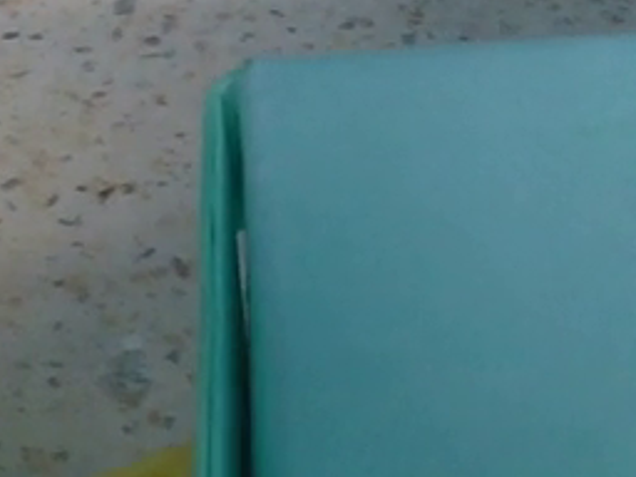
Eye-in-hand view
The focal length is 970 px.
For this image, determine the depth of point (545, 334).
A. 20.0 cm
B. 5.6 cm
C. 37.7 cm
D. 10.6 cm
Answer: B
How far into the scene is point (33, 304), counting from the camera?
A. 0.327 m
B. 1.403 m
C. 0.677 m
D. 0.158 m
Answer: D
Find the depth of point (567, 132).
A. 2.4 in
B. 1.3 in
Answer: A
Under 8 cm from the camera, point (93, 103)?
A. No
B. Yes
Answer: A
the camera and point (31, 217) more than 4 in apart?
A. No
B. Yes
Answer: B
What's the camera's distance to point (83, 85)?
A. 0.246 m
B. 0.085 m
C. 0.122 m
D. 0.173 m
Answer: D
